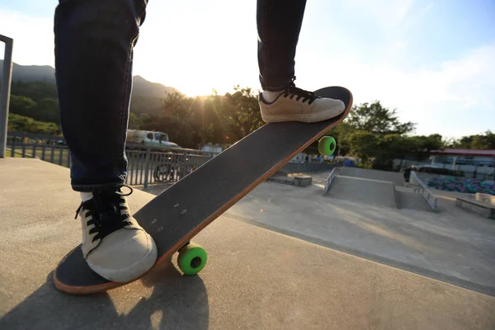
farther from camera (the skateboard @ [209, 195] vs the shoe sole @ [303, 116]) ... The shoe sole
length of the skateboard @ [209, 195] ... 753 millimeters
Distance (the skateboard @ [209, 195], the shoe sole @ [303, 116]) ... 357 millimeters
